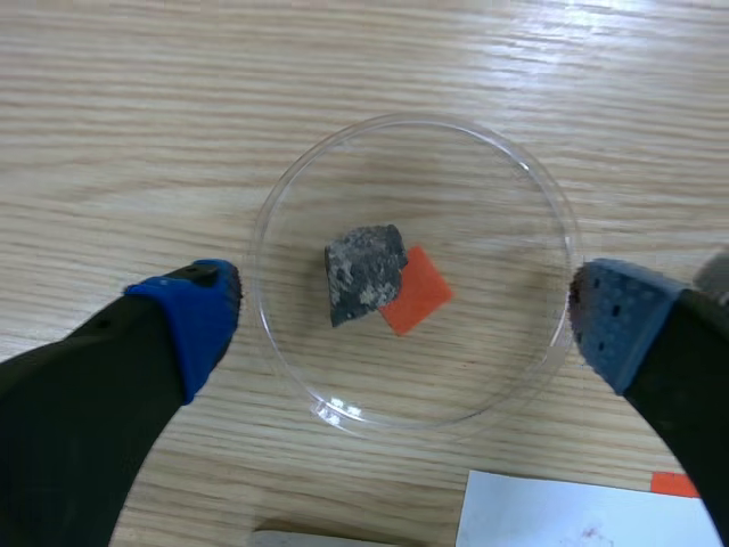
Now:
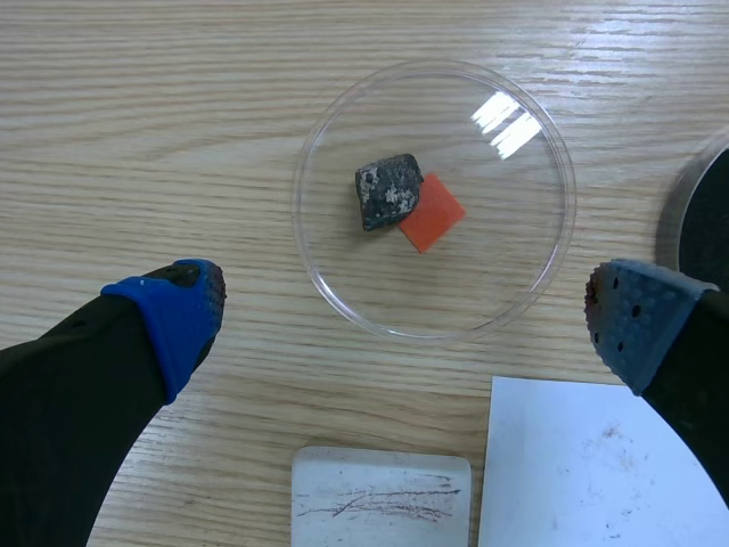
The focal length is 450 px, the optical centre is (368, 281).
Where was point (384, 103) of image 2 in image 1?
[365, 155]
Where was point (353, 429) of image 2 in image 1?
[312, 513]
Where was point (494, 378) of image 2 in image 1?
[472, 472]
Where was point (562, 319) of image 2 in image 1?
[553, 416]
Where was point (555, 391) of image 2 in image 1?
[535, 489]
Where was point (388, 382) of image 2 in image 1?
[354, 469]
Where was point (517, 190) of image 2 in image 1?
[516, 273]
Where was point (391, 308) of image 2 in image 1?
[360, 393]
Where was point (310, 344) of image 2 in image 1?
[266, 425]
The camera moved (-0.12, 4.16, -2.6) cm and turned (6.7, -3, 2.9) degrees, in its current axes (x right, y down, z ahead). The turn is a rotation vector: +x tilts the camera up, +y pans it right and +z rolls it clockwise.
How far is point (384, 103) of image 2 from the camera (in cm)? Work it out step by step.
In image 1: (365, 155)
Lens distortion: small
With the camera's turn undone = (365, 155) rotated by (-6.7, 3, -2.9) degrees = (383, 210)
Shift in y = 210 − 103 = 107 px
Pixels from centre = 210 − 281 = -71 px
Depth = (focal length × move down − pixels from centre × move ahead) / shift = (450 × 4.16 − (-71) × (-2.6)) / 107 = (1872 − 184.6) / 107 = 1687.4 / 107 = 15.8 cm
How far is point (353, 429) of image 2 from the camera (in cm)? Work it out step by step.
In image 1: (312, 513)
Lens distortion: small
With the camera's turn undone = (312, 513) rotated by (-6.7, 3, -2.9) degrees = (347, 585)
Shift in y = 585 − 429 = 156 px
Pixels from centre = 585 − 281 = 304 px
Depth = (focal length × move down − pixels from centre × move ahead) / shift = (450 × 4.16 − 304 × (-2.6)) / 156 = (1872 − (-790.4)) / 156 = 2662.4 / 156 = 17.1 cm
